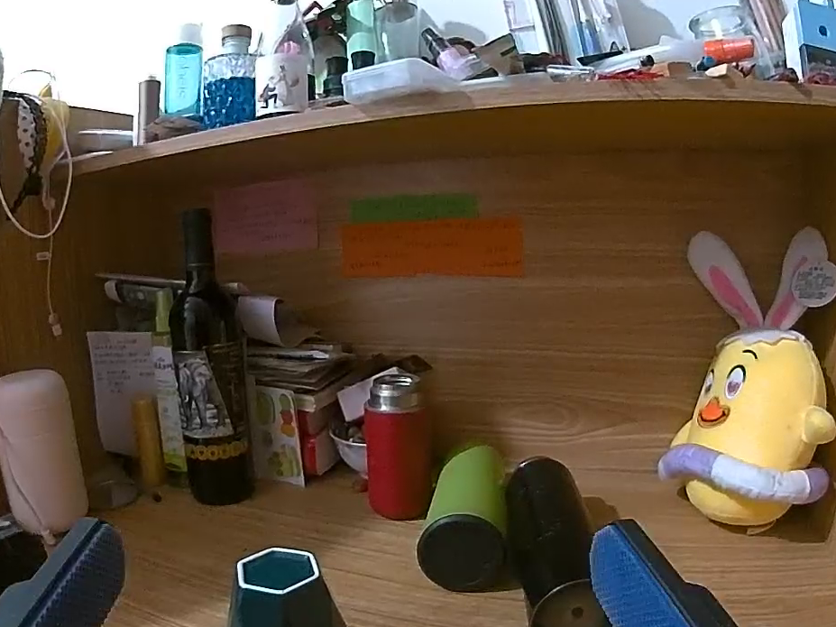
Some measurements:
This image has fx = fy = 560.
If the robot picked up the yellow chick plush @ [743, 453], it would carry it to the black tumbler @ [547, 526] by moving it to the left in the frame.
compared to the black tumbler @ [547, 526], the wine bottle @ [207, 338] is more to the left in this shot.
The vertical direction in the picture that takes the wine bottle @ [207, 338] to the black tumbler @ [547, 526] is down.
